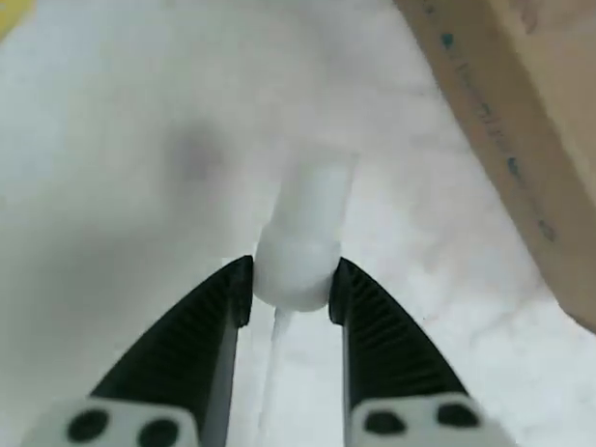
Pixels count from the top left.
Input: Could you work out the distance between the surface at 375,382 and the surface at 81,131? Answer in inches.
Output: It's about 5.6 in.
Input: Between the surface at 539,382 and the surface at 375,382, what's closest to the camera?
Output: The nearer one is the surface at 375,382.
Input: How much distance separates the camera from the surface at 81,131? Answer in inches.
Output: The surface at 81,131 sits about 6.6 in away.
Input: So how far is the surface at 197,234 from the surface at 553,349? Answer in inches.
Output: Roughly 6.0 in.
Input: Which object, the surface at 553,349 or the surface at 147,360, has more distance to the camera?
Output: Farther: the surface at 553,349
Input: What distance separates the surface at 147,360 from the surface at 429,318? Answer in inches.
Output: It comes to 4.8 in.
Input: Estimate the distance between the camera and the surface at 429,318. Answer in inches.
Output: Approximately 7.0 in.
